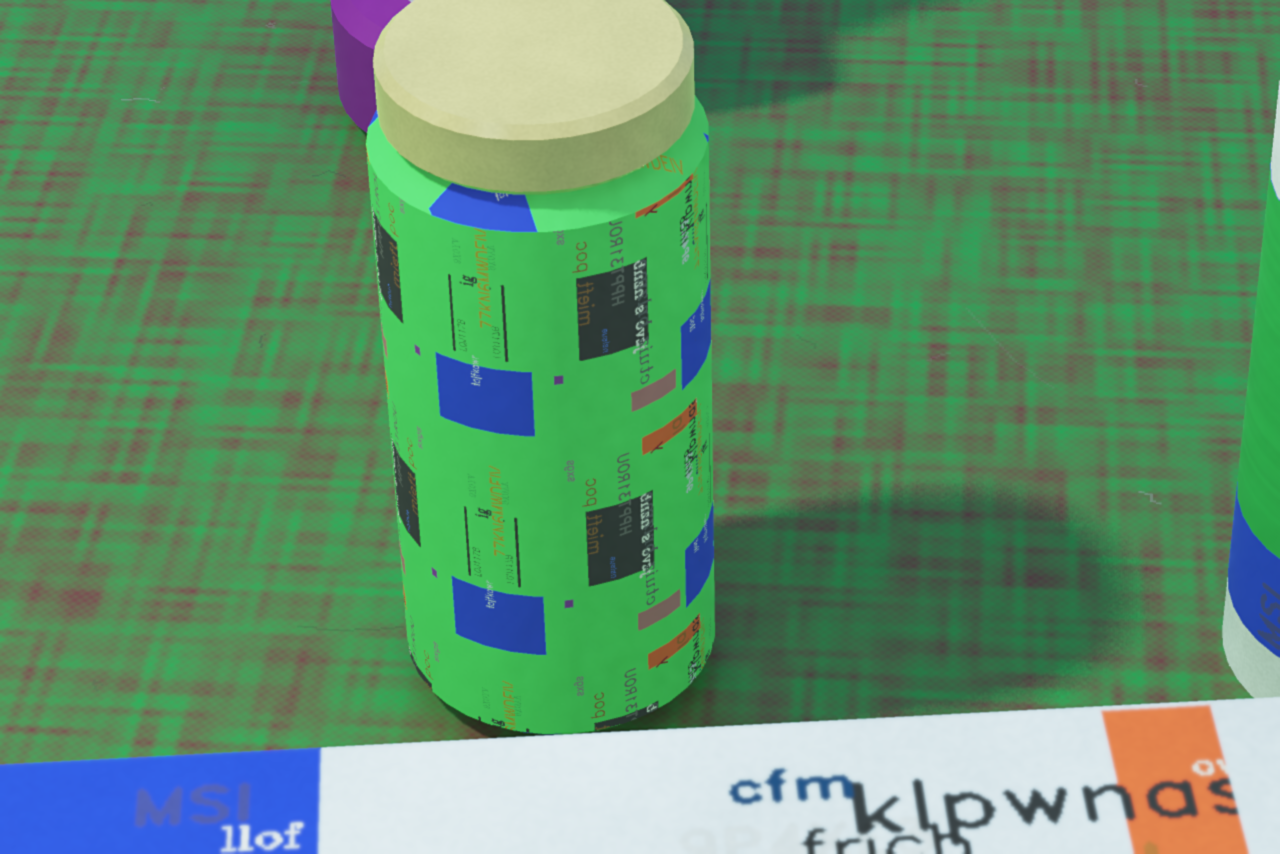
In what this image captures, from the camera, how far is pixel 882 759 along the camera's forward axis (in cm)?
30.9

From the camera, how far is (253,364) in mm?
821

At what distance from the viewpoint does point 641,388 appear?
0.666 metres

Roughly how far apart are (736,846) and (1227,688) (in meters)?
0.441

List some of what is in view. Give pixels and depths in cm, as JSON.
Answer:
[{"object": "jar", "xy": [547, 353], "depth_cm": 65.3}]

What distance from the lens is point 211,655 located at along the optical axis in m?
0.742

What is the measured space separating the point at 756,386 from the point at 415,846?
512 millimetres

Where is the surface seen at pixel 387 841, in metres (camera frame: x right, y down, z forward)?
(-0.022, 0.035, 0.303)

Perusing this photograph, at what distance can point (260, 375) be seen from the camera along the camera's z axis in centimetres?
81.8

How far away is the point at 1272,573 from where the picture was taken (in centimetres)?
70.3

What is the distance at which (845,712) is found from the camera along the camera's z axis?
72.4cm

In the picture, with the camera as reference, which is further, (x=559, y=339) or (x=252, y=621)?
(x=252, y=621)

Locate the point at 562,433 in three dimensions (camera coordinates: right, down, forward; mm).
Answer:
(-14, 1, 665)

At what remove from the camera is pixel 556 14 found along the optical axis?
0.657 m

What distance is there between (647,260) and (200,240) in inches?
9.38

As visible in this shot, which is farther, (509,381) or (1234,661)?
(1234,661)

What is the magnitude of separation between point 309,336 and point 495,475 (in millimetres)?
167

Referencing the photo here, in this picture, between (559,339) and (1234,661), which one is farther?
(1234,661)
